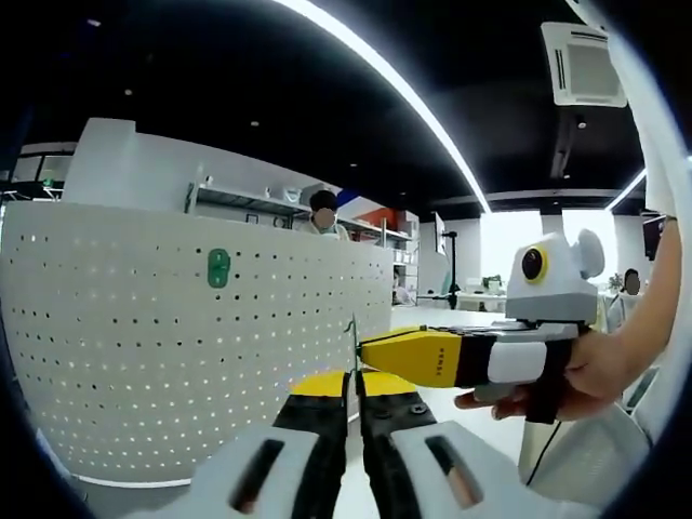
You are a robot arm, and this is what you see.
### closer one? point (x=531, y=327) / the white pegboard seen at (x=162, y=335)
point (x=531, y=327)

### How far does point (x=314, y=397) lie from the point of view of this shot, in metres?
approx. 0.08m

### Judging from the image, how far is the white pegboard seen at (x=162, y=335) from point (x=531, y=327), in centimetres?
approx. 34cm

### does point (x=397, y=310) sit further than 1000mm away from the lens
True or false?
true

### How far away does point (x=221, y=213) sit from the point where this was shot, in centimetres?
approx. 236cm

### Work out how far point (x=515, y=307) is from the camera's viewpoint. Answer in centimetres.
approx. 14cm

